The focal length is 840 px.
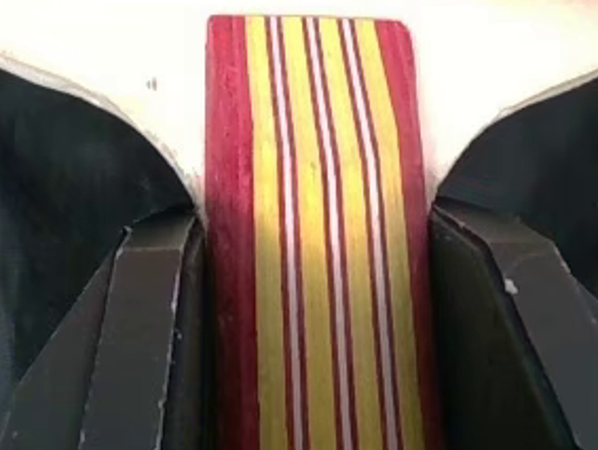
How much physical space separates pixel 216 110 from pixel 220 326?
0.024 metres

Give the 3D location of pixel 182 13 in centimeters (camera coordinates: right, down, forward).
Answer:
(-1.4, -2.5, 9.8)

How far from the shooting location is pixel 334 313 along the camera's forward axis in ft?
0.280

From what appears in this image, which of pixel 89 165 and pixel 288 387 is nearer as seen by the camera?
pixel 288 387

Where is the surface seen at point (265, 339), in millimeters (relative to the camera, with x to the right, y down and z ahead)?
(-3, 11, 83)

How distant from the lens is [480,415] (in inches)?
3.02

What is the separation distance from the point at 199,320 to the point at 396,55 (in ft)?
0.135

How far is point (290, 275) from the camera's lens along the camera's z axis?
8.5cm

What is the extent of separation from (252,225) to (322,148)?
0.039 feet

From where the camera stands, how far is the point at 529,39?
10.6 centimetres

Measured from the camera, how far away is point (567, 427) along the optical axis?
6.5 cm

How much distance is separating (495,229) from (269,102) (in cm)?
2.8

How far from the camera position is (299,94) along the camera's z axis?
94 millimetres

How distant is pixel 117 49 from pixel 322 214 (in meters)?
0.031

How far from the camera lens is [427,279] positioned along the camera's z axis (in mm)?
90

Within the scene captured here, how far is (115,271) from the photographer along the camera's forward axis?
0.076 m

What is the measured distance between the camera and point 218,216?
0.088 meters

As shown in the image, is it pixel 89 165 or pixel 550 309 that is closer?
pixel 550 309

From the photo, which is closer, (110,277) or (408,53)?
(110,277)

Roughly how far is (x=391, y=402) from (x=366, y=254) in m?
0.015

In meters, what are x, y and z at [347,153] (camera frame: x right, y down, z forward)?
(0.005, -0.008, 0.092)
